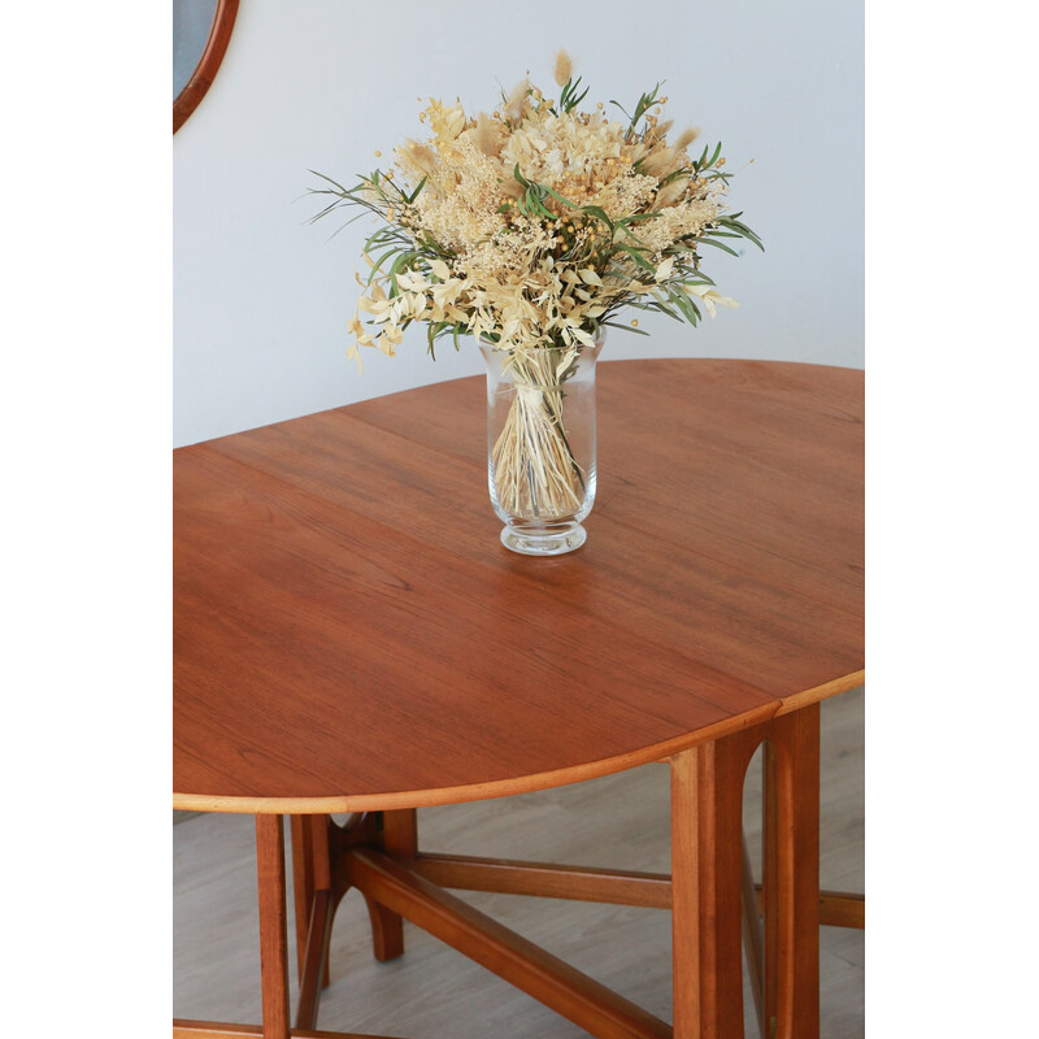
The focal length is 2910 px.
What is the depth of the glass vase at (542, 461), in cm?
345.7
